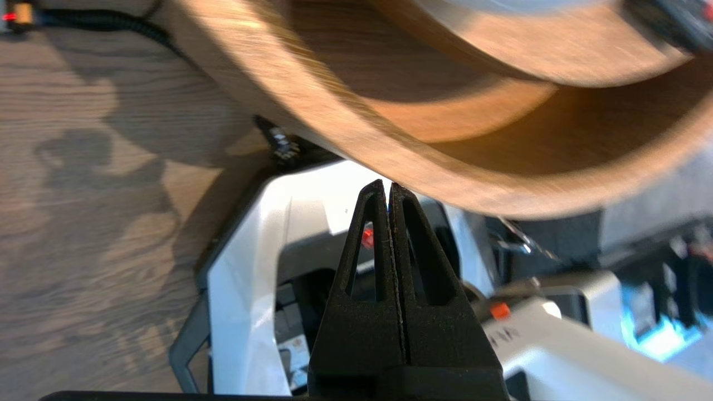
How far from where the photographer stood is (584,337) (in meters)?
0.298

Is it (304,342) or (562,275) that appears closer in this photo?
(562,275)

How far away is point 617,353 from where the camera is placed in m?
0.275

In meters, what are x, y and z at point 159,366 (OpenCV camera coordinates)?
(-0.412, 0.335, 0.741)

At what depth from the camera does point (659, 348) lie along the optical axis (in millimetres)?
452

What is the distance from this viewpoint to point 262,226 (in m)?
0.463

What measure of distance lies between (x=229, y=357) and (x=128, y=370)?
0.368 metres

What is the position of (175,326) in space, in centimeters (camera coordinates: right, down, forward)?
(-37.2, 24.9, 73.2)

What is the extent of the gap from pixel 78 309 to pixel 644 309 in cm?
89.2

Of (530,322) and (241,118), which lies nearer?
(530,322)

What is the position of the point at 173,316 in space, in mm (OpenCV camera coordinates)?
(-375, 228, 729)

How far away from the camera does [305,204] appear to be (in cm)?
48.1

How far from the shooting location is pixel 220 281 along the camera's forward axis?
0.471 m

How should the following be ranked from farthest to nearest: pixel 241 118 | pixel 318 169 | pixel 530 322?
pixel 241 118, pixel 318 169, pixel 530 322

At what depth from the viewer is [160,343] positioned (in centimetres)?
73.1

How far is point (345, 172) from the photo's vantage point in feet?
1.625

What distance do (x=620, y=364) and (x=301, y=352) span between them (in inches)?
17.50

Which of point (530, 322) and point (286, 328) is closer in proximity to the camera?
point (530, 322)

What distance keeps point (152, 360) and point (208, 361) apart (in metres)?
0.311

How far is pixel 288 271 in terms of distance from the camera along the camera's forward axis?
1.631 ft

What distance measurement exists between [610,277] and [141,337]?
0.801 m

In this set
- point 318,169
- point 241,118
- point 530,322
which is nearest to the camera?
point 530,322

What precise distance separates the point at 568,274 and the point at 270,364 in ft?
1.383
